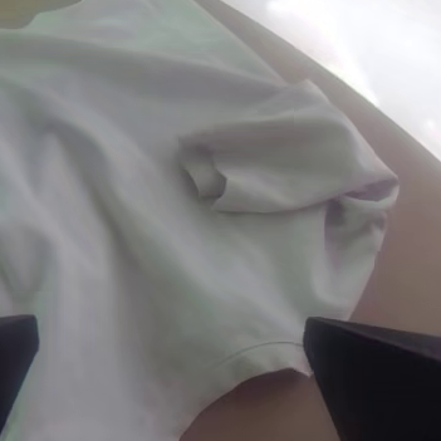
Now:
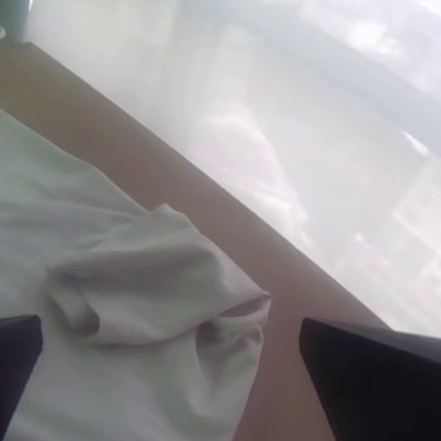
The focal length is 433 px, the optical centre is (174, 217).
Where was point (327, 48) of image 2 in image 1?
out of view
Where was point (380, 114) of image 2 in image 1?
out of view
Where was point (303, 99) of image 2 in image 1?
out of view
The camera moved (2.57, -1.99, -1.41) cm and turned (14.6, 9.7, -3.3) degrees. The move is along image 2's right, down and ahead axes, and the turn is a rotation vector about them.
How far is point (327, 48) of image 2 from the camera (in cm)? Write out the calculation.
In image 1: out of view, so can't triangulate
Estimated depth ≈ 63.8 cm
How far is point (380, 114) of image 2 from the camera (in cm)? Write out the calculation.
In image 1: out of view, so can't triangulate
Estimated depth ≈ 61.8 cm
